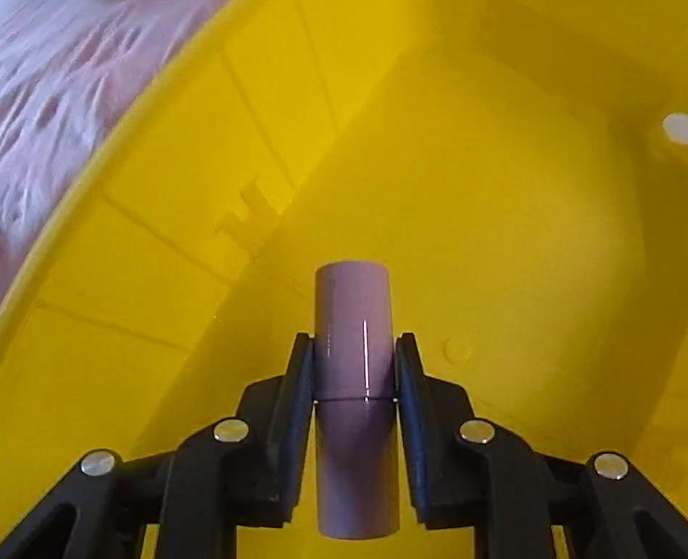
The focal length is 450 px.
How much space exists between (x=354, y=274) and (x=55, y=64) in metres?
0.82

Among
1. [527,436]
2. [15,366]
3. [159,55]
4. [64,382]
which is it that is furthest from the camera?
[159,55]

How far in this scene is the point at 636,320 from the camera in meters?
0.19

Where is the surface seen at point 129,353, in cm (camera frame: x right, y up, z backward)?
(-8.6, -3.1, -16.3)

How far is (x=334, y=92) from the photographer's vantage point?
19.8 centimetres

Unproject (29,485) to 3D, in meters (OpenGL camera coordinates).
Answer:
(-0.122, -0.083, -0.127)

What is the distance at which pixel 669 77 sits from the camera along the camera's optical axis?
15.8 centimetres

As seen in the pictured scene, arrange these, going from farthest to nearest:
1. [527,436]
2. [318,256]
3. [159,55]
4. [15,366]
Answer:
[159,55]
[318,256]
[527,436]
[15,366]

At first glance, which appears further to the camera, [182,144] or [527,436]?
[527,436]

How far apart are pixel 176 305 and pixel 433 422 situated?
0.13m

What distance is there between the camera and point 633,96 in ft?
0.61

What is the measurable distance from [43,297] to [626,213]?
260mm

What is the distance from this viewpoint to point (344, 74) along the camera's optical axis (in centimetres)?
19.6

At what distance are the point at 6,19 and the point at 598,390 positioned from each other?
130.1 cm

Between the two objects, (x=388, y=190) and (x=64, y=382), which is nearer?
(x=64, y=382)

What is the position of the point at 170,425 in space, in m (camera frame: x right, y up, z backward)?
(-0.088, -0.076, -0.206)

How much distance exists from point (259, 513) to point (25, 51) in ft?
3.31

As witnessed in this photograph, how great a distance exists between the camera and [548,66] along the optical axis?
0.686 feet

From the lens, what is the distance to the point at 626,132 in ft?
0.69

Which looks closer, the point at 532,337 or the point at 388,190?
the point at 532,337

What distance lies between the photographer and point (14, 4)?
0.73 m

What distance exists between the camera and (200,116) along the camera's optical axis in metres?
0.13

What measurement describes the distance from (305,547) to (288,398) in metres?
0.14
